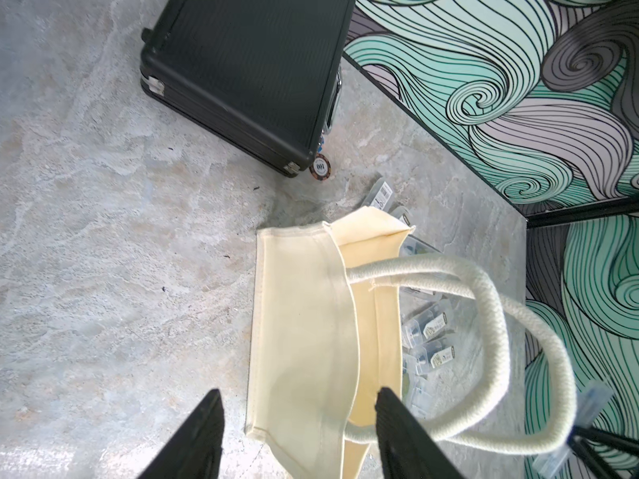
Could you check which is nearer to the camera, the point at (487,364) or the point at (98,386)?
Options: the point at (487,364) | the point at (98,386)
the point at (487,364)
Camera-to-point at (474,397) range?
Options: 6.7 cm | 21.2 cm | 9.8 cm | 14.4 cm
14.4 cm
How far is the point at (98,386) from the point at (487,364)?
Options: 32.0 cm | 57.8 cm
32.0 cm
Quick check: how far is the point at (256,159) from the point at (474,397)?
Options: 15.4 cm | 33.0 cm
33.0 cm
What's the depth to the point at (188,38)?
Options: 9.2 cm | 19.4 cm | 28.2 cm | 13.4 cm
28.2 cm
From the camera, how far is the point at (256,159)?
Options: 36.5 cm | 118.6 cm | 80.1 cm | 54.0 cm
36.5 cm
